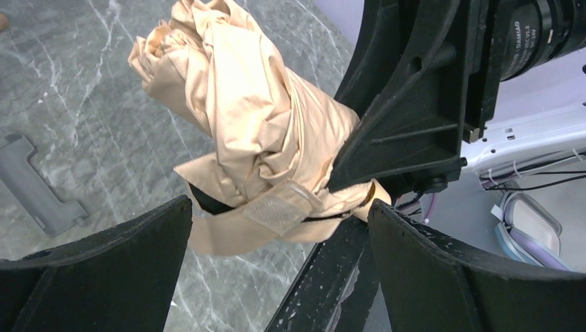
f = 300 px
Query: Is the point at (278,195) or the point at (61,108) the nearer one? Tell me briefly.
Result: The point at (278,195) is nearer.
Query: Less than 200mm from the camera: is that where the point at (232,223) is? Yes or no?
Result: yes
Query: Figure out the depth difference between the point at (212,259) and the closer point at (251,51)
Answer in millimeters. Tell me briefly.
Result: Close to 242mm.
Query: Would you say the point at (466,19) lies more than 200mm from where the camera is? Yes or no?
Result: no
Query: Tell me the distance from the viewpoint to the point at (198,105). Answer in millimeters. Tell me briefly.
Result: The depth is 115mm.
